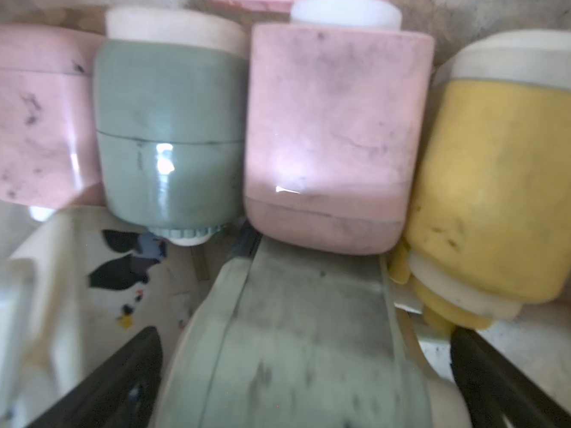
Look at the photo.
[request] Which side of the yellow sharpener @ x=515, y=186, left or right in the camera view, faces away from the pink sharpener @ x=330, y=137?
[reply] right
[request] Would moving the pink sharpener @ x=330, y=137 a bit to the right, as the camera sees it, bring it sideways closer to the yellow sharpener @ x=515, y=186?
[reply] yes
